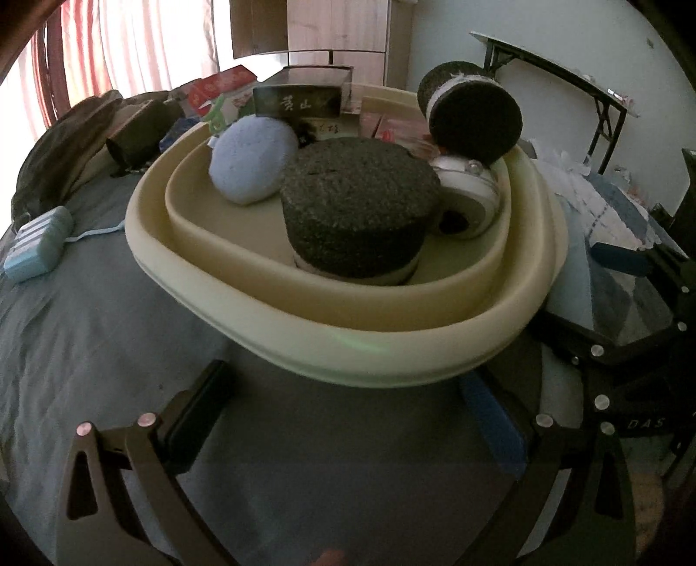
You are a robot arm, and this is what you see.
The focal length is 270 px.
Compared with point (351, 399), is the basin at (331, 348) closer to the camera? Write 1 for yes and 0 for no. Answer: 1
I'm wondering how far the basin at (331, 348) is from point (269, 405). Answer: Roughly 6.0 centimetres.
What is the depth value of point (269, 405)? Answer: Roughly 10.0 centimetres.
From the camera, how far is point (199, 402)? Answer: Roughly 8.0 centimetres.
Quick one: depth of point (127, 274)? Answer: Roughly 14.4 centimetres.
